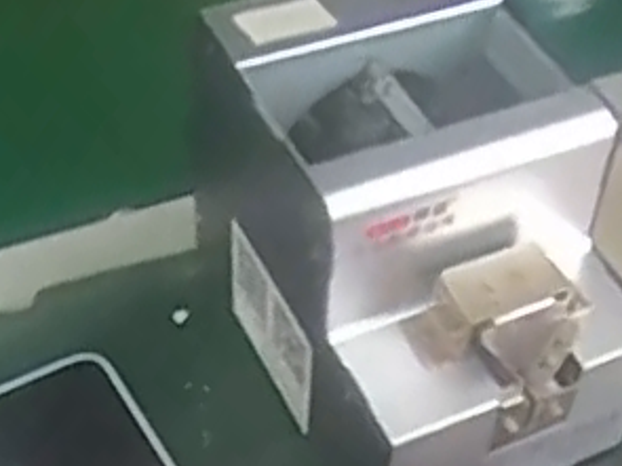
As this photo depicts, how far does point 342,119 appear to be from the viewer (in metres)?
0.53

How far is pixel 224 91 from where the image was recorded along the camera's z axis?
0.47m

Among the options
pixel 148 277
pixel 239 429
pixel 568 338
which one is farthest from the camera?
pixel 148 277

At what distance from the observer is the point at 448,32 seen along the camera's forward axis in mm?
495

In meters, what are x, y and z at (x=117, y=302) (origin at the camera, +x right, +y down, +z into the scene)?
(-0.088, 0.032, 0.566)

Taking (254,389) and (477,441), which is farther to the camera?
(254,389)

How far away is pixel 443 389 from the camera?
0.46 m

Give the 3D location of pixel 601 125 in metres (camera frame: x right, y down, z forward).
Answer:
(0.111, -0.041, 0.458)

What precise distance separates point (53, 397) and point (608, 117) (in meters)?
0.26

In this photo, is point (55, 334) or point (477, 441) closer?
point (477, 441)

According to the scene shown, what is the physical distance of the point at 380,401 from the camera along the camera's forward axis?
0.44 meters

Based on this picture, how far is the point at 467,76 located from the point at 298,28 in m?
0.08

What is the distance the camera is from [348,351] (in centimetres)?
45.1

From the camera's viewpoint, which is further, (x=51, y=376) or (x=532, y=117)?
(x=51, y=376)

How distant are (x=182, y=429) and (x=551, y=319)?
0.557 ft

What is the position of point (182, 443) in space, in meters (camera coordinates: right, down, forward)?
(-0.054, 0.089, 0.514)

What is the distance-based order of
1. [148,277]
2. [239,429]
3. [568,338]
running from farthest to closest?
[148,277] > [239,429] > [568,338]

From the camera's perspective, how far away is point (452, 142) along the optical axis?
1.515 feet

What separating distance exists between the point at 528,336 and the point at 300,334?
0.09 meters

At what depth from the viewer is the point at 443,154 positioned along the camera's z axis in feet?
1.52

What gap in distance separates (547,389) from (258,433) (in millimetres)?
130

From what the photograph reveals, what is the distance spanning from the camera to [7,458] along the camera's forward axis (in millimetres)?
512

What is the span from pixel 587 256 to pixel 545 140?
64 millimetres
